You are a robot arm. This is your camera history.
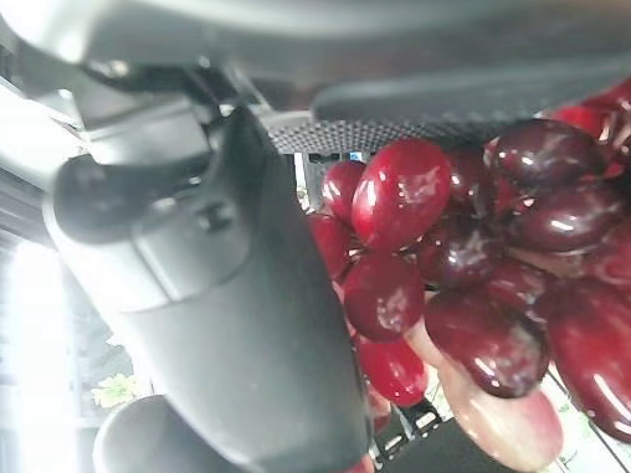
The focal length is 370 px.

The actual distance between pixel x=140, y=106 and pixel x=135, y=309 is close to 3.0 centimetres.
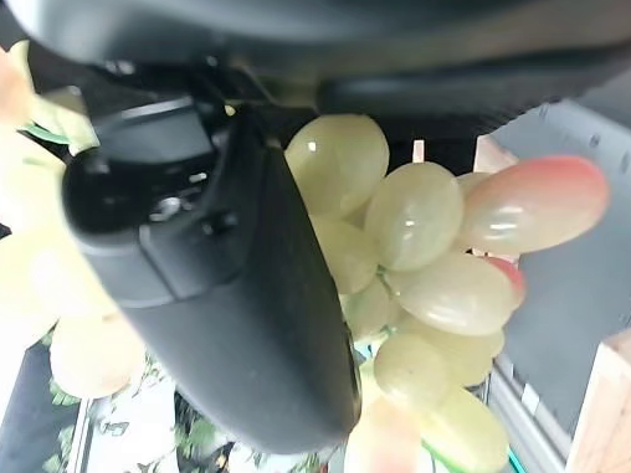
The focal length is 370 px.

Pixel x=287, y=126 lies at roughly 9.0 centimetres from the camera.
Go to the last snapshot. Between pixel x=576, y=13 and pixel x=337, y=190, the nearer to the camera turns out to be pixel x=576, y=13.
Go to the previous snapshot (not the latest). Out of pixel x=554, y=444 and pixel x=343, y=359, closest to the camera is pixel x=343, y=359.
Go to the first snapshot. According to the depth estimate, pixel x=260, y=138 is 6.2 centimetres from the camera.
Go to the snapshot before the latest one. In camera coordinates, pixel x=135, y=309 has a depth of 5.8 centimetres.
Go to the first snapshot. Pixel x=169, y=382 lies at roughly 6.3 centimetres from the camera.
